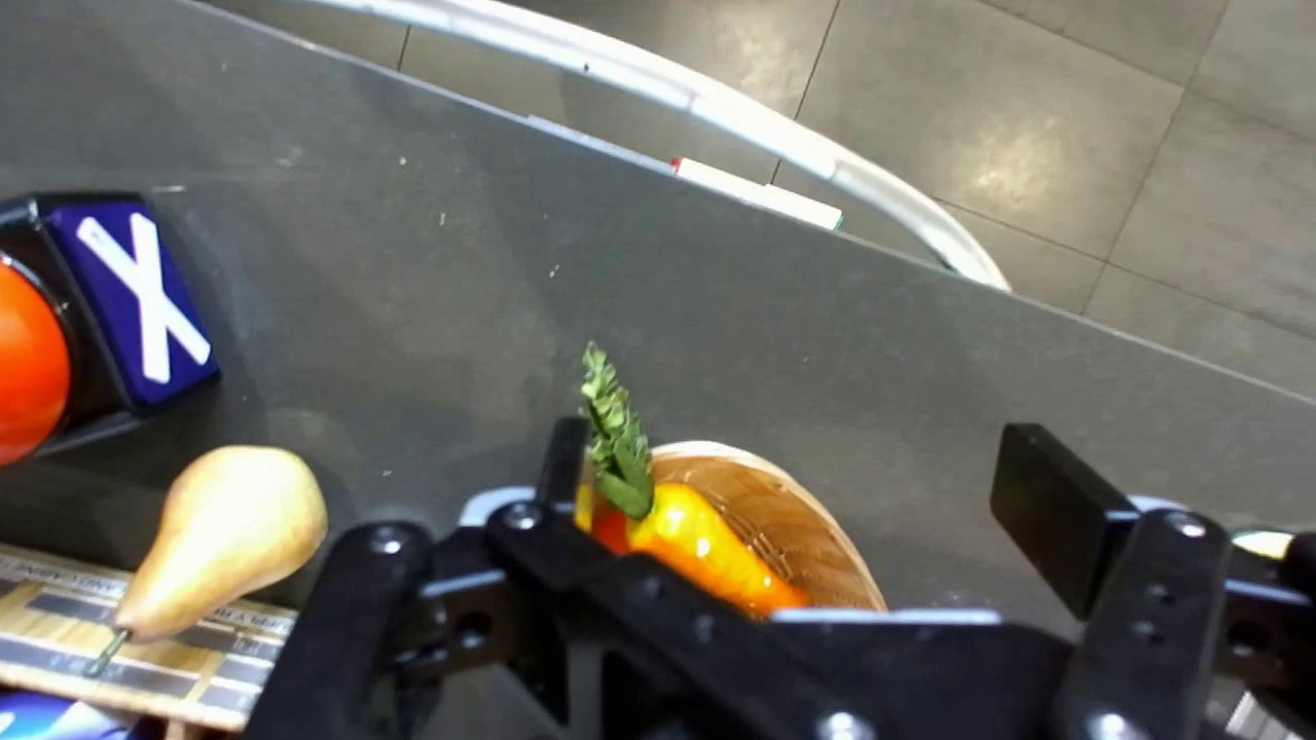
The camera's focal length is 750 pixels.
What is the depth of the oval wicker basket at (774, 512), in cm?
38.5
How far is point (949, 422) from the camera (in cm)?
42.1
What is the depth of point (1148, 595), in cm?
9.2
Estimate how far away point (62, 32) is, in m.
0.333
